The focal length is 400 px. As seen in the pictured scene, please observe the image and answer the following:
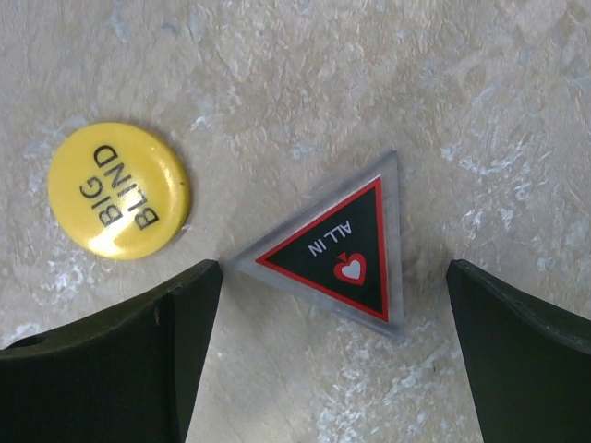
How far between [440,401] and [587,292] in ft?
0.239

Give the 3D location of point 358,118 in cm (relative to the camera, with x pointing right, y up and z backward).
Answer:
(2.3, 3.7, -14.2)

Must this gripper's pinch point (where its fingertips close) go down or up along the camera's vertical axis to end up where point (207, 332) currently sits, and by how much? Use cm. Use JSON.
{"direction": "down", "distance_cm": 1.9}

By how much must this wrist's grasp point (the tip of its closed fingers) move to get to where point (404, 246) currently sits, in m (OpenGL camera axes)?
(0.027, 0.008, 0.000)

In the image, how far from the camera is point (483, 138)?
0.138m

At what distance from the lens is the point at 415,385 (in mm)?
157

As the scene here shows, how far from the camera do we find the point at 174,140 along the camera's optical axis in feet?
0.496

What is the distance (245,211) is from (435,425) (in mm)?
117

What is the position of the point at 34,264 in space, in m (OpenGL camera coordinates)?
(-0.101, -0.017, -0.166)

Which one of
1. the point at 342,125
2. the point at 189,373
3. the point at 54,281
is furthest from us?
the point at 54,281

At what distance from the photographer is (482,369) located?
4.29 inches

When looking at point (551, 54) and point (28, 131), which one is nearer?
point (551, 54)

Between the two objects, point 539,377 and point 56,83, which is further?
point 56,83

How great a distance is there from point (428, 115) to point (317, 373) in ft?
0.356

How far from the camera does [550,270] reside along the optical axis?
143 mm

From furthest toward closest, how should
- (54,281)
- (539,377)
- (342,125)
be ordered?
(54,281)
(342,125)
(539,377)

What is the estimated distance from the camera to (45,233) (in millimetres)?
164

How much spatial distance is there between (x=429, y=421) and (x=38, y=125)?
0.624 feet

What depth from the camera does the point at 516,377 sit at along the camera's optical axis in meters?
0.087

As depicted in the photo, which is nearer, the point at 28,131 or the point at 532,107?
the point at 532,107

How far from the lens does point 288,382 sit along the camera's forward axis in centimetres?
16.3

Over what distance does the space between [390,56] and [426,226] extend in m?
0.062

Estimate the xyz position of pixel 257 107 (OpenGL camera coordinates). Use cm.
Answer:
(-1.3, 4.1, -14.6)

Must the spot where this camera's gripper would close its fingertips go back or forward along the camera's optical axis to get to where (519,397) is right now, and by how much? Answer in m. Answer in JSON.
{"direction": "back", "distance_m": 0.063}

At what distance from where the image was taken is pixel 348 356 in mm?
158

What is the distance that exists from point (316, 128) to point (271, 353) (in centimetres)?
9.0

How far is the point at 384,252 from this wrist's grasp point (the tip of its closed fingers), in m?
0.020
